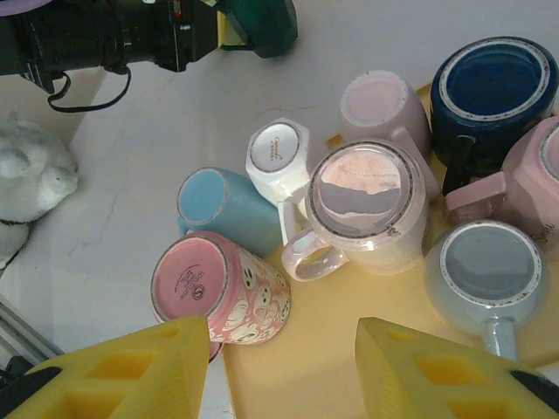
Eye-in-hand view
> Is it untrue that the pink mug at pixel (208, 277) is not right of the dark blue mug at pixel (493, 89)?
no
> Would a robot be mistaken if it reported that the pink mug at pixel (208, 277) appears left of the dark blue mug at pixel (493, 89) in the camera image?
no
